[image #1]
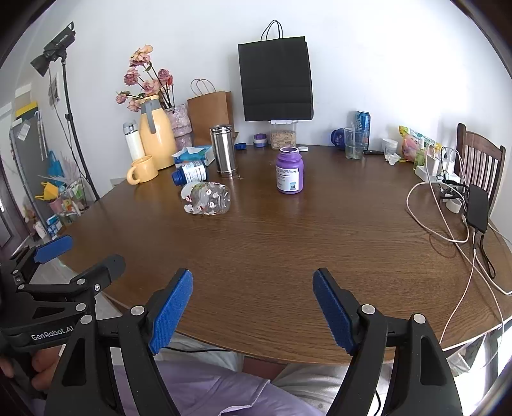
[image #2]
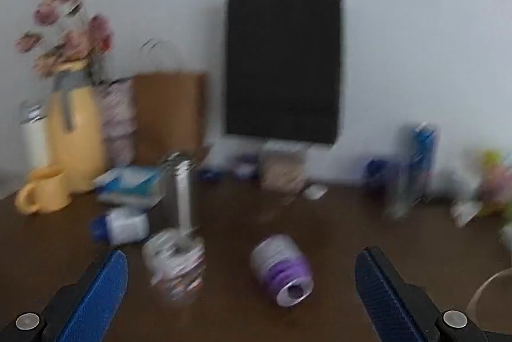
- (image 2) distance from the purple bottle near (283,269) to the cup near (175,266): 6 in
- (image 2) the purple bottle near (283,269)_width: 3 in
